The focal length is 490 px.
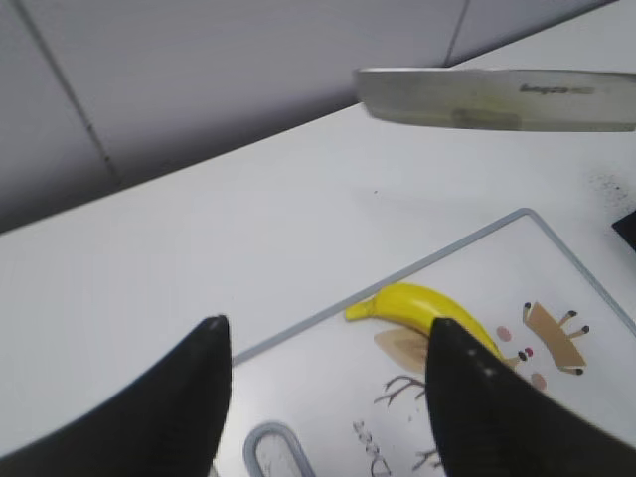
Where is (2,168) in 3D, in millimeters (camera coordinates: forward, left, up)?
(400, 259, 45)

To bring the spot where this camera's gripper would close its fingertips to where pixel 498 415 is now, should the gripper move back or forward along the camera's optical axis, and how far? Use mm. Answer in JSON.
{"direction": "back", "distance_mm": 40}

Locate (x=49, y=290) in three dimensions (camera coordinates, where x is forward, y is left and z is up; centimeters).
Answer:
(39.2, 21.6, -5.3)

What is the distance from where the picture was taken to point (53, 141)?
15.88 inches

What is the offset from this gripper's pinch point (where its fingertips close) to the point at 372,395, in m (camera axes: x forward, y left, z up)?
(0.237, -0.035, -0.093)

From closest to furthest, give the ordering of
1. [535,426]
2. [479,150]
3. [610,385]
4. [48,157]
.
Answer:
[535,426], [610,385], [48,157], [479,150]

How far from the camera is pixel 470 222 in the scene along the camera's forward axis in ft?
1.39

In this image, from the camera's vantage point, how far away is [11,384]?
0.36 meters

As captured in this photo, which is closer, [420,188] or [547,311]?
[547,311]

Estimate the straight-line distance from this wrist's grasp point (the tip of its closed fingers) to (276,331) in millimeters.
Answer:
268

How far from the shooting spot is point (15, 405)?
1.157 feet

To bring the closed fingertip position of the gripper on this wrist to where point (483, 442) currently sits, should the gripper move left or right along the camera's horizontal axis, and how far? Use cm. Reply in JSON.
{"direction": "right", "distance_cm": 2.7}

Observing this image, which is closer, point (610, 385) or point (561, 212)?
point (610, 385)

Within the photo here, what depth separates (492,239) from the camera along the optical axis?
1.362ft

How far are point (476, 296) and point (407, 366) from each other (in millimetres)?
79

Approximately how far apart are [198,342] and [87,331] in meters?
0.32

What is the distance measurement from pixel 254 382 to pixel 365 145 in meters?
0.23

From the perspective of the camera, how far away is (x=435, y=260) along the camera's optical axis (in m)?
0.40

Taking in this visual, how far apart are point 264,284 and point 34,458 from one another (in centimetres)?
33.5

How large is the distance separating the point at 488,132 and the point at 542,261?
0.449ft

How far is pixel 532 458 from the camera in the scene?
0.07m

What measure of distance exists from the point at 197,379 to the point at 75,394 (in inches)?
12.57

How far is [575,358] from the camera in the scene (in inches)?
14.74

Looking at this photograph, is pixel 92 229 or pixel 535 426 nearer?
pixel 535 426

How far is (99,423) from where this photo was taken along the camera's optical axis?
0.07 m

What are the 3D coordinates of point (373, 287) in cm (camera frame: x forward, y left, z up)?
(39.7, -4.3, -5.2)

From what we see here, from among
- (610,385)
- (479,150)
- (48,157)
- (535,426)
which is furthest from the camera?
(479,150)
